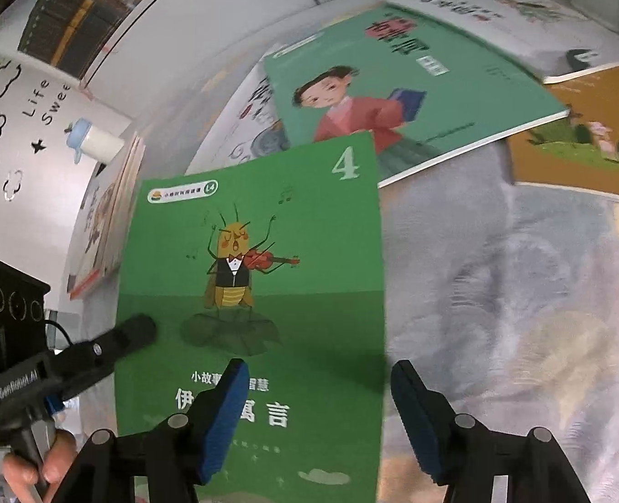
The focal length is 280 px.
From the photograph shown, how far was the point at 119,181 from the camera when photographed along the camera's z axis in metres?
0.295

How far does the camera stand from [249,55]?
0.761 ft

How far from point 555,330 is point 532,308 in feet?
0.042

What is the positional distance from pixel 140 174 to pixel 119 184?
0.050m

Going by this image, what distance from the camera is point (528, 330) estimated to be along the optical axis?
0.235ft

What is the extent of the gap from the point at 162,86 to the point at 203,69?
198mm

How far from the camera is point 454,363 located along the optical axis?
82mm

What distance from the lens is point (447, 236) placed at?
0.099 metres

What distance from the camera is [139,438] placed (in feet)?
0.196

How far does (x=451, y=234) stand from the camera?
9.8cm

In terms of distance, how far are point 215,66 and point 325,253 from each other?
30.6cm

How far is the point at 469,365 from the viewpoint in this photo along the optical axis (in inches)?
3.08

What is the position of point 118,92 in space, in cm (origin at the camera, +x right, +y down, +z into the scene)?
(-38.7, -34.6, 41.4)

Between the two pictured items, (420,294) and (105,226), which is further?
(105,226)

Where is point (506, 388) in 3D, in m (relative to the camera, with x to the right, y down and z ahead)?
(0.066, 0.043, 0.069)

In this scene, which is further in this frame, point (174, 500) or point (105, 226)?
point (105, 226)

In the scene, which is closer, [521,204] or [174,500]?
[174,500]
